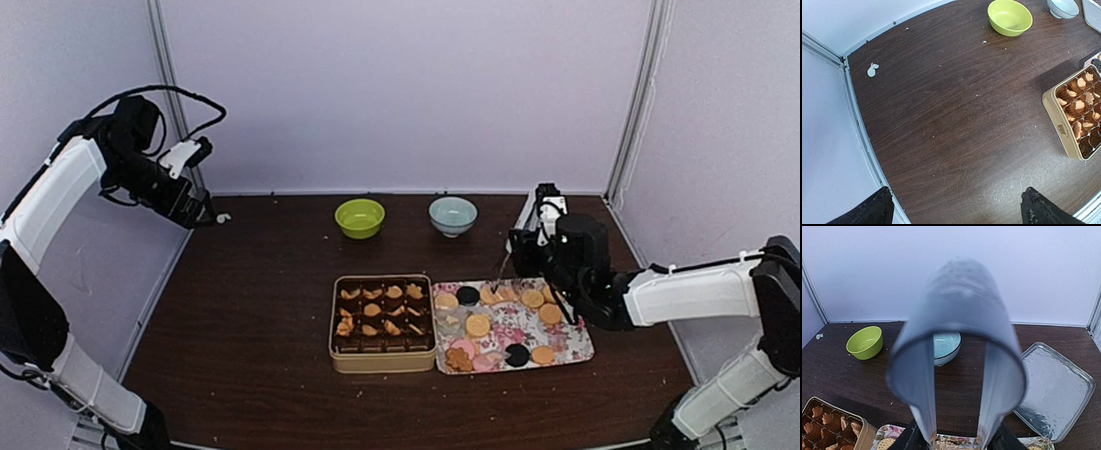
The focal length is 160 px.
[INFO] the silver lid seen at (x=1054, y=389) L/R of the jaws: right
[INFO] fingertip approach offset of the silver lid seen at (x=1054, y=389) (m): 0.136
